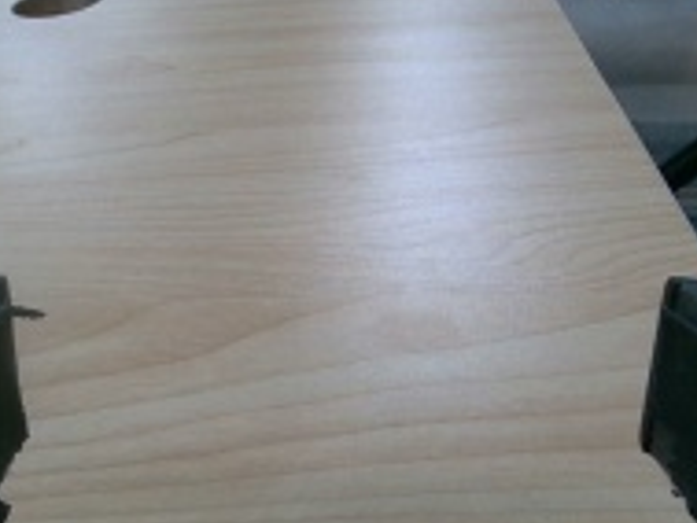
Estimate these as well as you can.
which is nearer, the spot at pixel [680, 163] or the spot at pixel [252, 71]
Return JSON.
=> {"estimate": "spot at pixel [252, 71]"}
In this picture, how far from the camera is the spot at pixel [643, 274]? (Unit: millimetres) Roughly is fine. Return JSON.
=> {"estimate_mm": 215}
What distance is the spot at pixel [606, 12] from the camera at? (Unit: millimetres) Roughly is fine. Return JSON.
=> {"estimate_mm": 2164}
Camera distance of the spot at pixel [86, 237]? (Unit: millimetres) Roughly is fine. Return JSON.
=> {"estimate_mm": 236}
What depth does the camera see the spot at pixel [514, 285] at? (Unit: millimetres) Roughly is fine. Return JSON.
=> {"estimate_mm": 213}
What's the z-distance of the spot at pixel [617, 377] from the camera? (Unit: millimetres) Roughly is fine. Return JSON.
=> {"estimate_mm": 185}
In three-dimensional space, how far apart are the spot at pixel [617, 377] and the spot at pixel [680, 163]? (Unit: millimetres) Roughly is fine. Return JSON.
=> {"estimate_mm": 1280}
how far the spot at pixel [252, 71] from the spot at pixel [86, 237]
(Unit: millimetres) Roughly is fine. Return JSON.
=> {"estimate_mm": 126}
